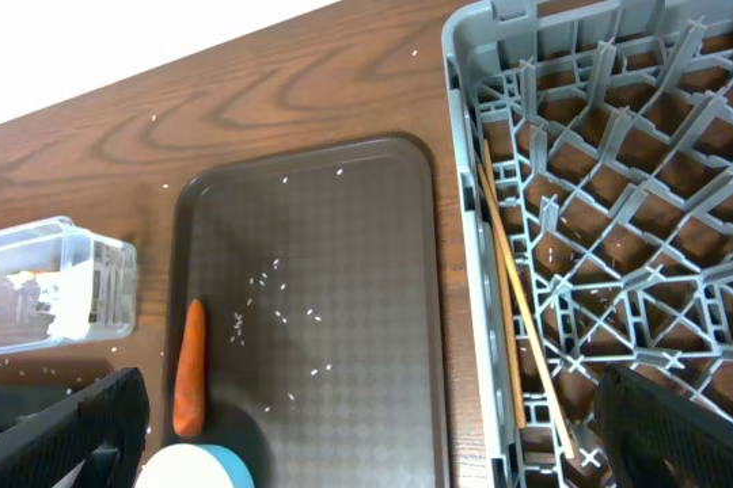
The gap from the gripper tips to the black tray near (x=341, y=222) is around 14 inches.
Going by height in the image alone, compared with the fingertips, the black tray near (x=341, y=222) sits higher.
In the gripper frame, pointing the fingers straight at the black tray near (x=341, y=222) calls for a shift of 1 inch left and 4 inches down.
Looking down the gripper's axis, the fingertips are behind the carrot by 10 inches.
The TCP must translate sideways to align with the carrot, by 7 inches left.
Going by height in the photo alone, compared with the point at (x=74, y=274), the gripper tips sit lower.
